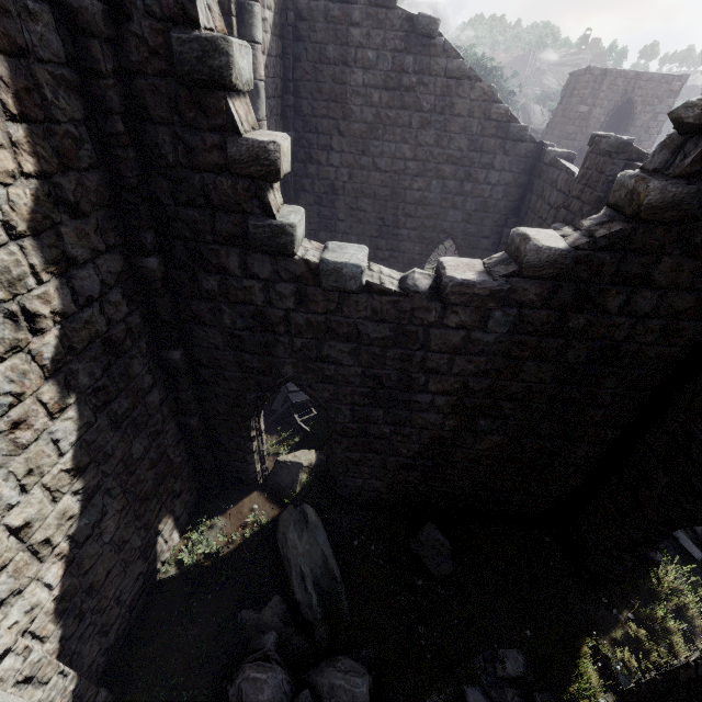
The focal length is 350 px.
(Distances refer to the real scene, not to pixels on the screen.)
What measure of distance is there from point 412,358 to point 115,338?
4.47 meters

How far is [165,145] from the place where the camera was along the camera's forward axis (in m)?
4.44

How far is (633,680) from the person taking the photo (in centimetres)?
639

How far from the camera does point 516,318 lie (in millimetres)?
5438

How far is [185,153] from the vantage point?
14.7ft

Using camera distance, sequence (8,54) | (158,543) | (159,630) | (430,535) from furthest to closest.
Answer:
1. (430,535)
2. (158,543)
3. (159,630)
4. (8,54)

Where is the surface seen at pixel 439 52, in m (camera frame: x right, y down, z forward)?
(2.70, -9.13, 10.72)

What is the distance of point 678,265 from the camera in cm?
484

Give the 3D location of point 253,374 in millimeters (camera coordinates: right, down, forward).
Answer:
(-1787, 434, 6461)

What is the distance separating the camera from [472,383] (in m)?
6.24

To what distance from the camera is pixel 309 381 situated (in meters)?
6.44

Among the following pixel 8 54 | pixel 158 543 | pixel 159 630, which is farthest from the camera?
pixel 158 543

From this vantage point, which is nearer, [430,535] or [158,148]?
[158,148]

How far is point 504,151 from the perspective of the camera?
1210cm

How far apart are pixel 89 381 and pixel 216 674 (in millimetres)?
5281

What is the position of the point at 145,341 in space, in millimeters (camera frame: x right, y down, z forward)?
(-3250, -147, 5547)

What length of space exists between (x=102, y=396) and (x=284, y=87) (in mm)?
11277

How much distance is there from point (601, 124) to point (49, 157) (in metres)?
32.8

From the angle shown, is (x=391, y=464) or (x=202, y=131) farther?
(x=391, y=464)

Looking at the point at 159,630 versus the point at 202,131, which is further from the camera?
the point at 159,630

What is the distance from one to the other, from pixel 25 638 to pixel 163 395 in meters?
3.39

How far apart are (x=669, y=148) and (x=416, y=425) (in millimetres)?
5489

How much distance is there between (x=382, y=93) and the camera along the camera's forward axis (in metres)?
11.4
